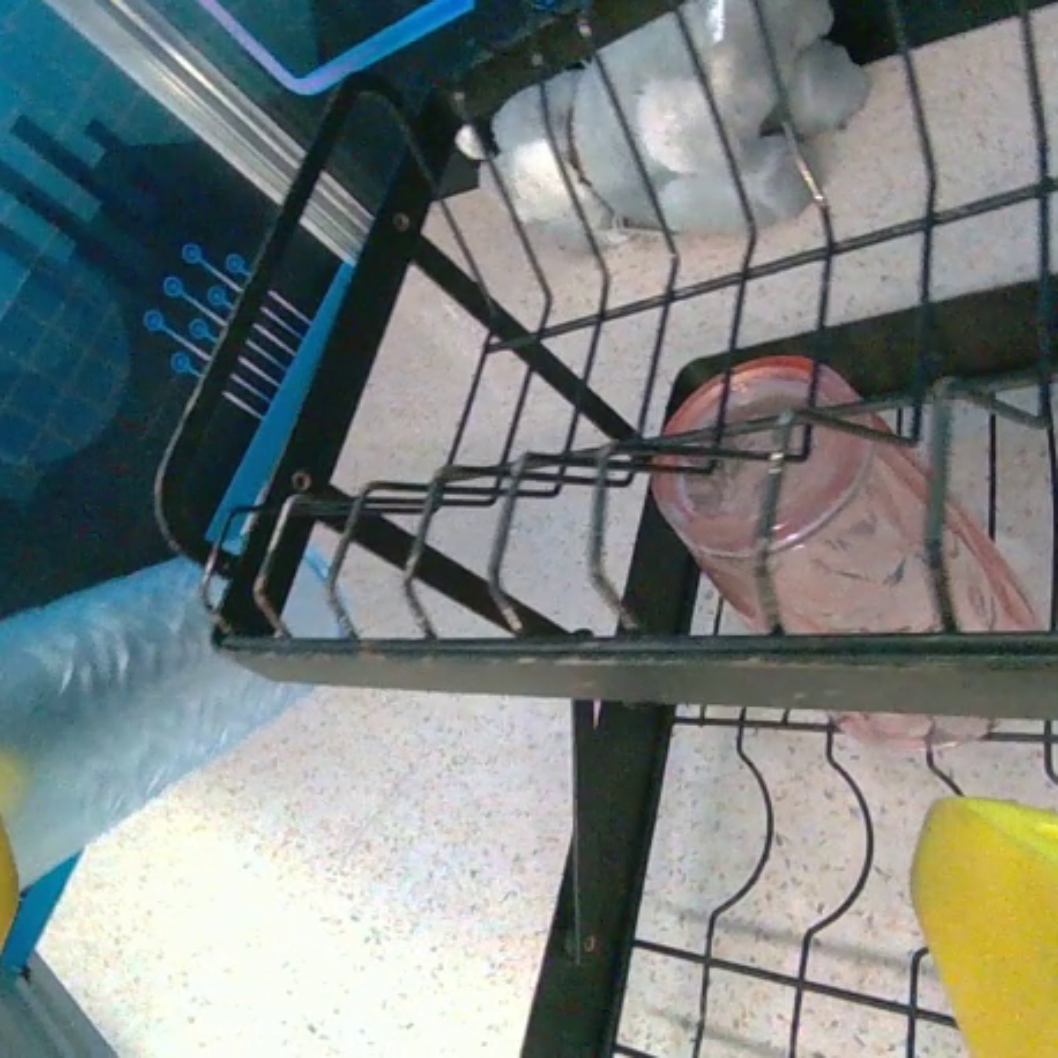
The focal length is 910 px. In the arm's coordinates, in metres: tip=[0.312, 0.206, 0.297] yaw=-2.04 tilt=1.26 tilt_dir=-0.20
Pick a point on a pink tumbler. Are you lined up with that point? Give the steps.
Pink tumbler: at (848, 555)
Where the gripper would land, going straight down: below the picture
Gap right in the picture: about 0.018 m
Gap up in the picture: about 0.117 m
Picture right, in the arm's axes = (cos(yaw), sin(yaw)) = (cos(-2.04), sin(-2.04)) = (-0.452, -0.892)
Picture up, in the arm's axes = (-sin(yaw), cos(yaw)) = (0.892, -0.452)
Move = gap right * picture right + gap up * picture up = 0.018 * (-0.452, -0.892) + 0.117 * (0.892, -0.452) = (0.096, -0.069) m
Goal = tip + move = (0.312, 0.206) + (0.096, -0.069) = (0.408, 0.137) m
Distance to move = sqrt(0.096^2 + (-0.069)^2) = 0.118 m
Lined up (within 0.02 m)? 0.118 >= 0.02, so no
